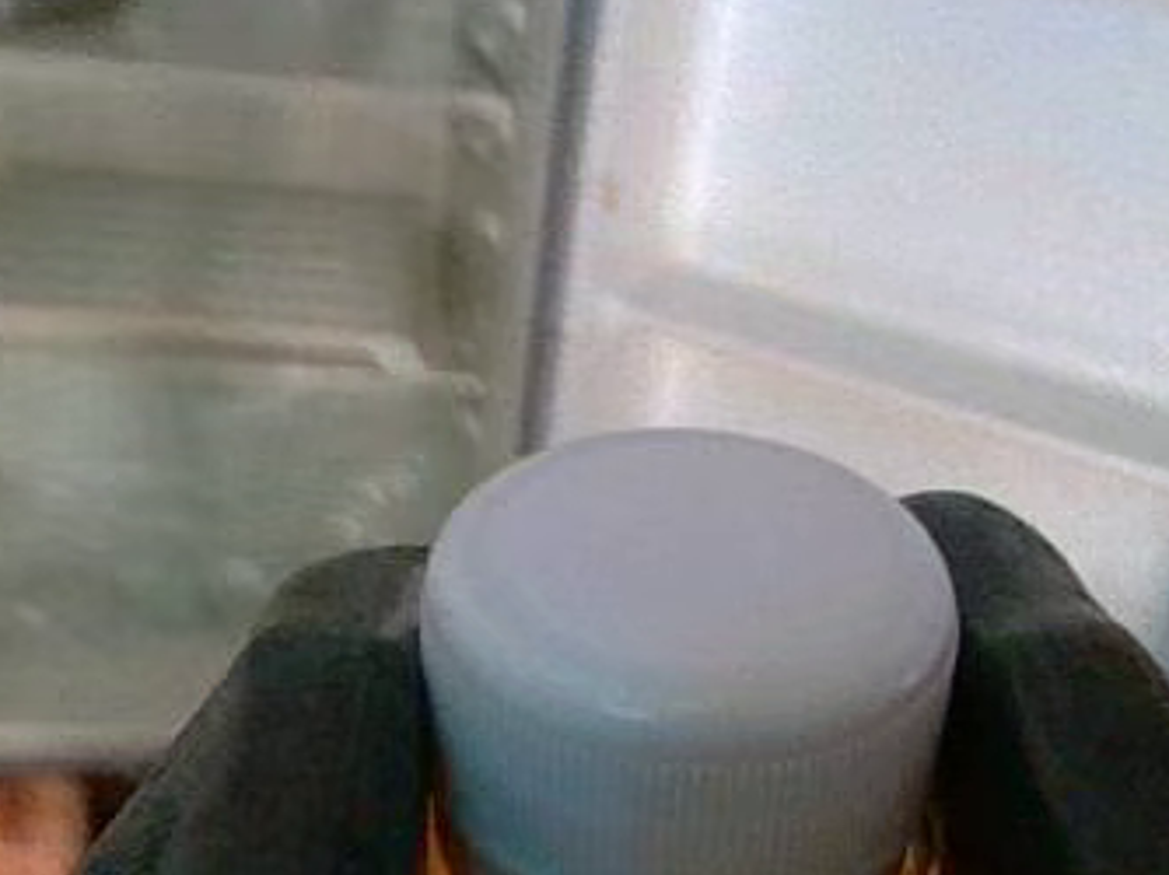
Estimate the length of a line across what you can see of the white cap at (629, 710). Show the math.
Actual size ≈ 2.5 cm
Endpoints: (435, 710), (943, 710)
Apparent size = 943 - 435 = 508 px
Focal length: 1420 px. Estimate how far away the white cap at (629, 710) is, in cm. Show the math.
Distance = focal length × actual size / apparent size = 1420 × 2.5 / 508 = 7.0 cm
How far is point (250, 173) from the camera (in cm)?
103.9
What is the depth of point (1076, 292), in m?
0.595
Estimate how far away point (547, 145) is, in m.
0.683
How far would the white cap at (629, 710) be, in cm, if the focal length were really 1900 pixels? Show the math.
Distance = focal length × actual size / apparent size = 1900 × 2.5 / 508 = 9.4 cm
